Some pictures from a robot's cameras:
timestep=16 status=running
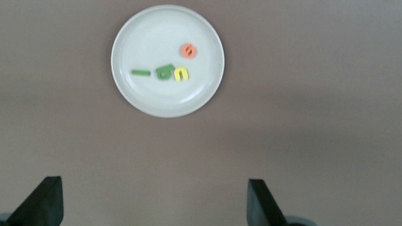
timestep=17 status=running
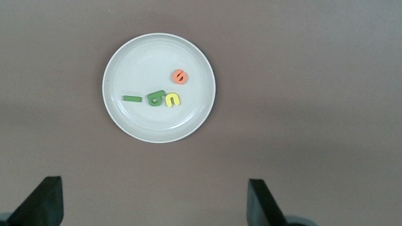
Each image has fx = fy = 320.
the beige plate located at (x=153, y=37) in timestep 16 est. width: 20.1 centimeters
